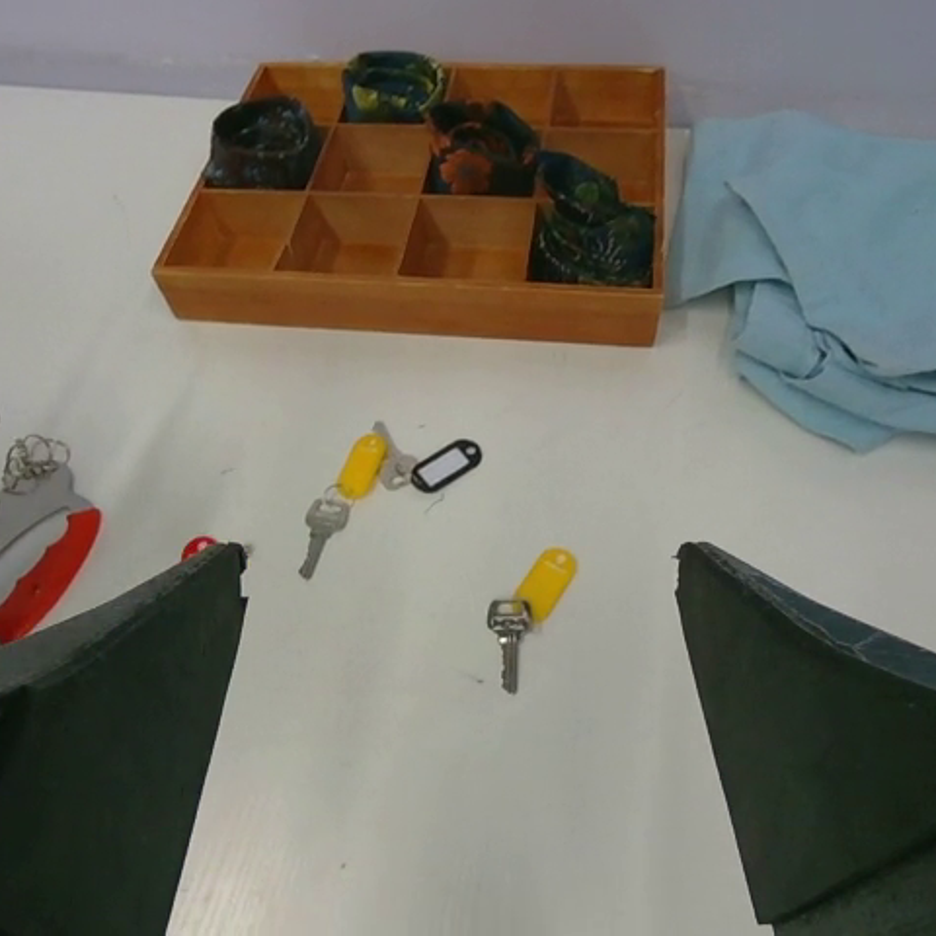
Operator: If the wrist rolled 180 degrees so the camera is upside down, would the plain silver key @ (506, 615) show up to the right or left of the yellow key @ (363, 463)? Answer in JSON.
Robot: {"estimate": "left"}
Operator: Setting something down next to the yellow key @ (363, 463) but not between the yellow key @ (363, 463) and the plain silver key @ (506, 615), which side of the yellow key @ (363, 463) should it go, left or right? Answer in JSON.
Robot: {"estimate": "left"}
